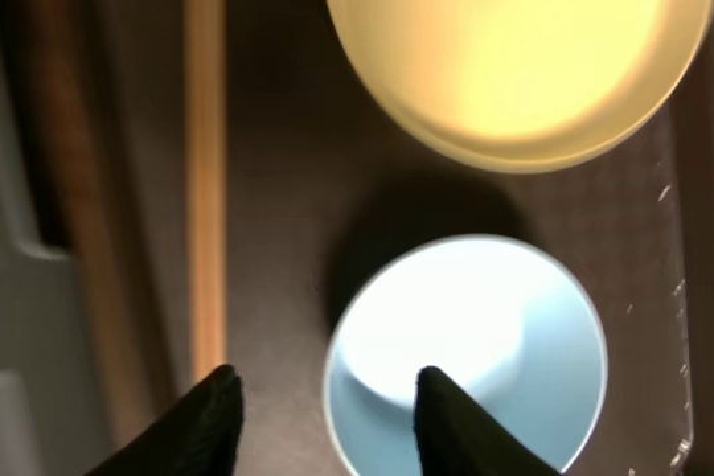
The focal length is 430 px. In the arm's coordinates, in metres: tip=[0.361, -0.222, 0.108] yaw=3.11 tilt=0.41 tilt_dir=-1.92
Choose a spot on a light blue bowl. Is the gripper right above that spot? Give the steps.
Light blue bowl: at (549, 403)
Going straight down, the gripper lands at: (288, 292)
Offset right in the image ≈ 0.124 m
Offset up in the image ≈ -0.052 m
Image right, in the arm's axes = (cos(yaw), sin(yaw)) = (cos(3.11), sin(3.11)) = (-1.000, 0.032)
Image up, in the arm's axes = (-sin(yaw), cos(yaw)) = (-0.032, -1.000)
Move = offset right · image right + offset up · image up = 0.124 · (-1.000, 0.032) + (-0.052) · (-0.032, -1.000) = (-0.122, 0.056) m
Goal = tip + move = (0.361, -0.222) + (-0.122, 0.056) = (0.239, -0.166) m
Length of the move = √((-0.122)² + 0.056²) = 0.134 m
Lined up (within 0.02 m)? 0.134 ≥ 0.02, so no
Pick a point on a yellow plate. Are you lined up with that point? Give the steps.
Yellow plate: at (522, 81)
Going straight down, the gripper lands at: (288, 292)
Offset right in the image ≈ 0.113 m
Offset up in the image ≈ 0.104 m
Image right, in the arm's axes = (cos(yaw), sin(yaw)) = (cos(3.11), sin(3.11)) = (-1.000, 0.032)
Image up, in the arm's axes = (-sin(yaw), cos(yaw)) = (-0.032, -1.000)
Move = offset right · image right + offset up · image up = 0.113 · (-1.000, 0.032) + 0.104 · (-0.032, -1.000) = (-0.116, -0.100) m
Goal = tip + move = (0.361, -0.222) + (-0.116, -0.100) = (0.245, -0.322) m
Length of the move = √((-0.116)² + (-0.100)²) = 0.153 m
Lined up (within 0.02 m)? 0.153 ≥ 0.02, so no
